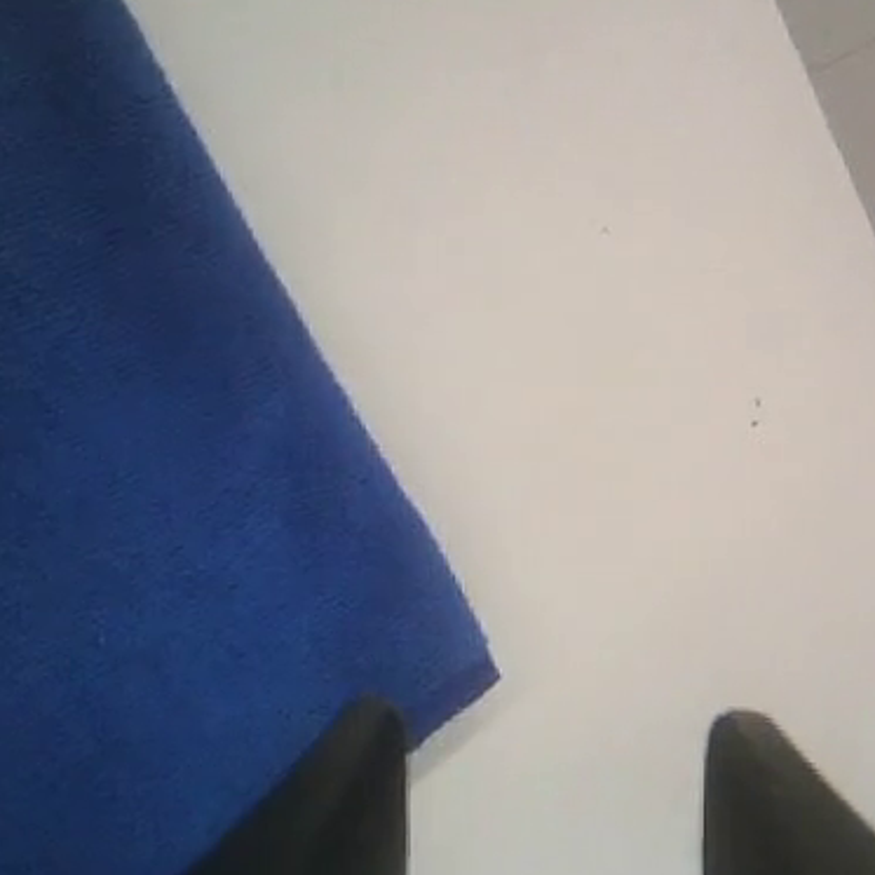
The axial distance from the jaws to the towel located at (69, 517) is 52 mm.
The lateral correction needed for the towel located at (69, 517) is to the left.
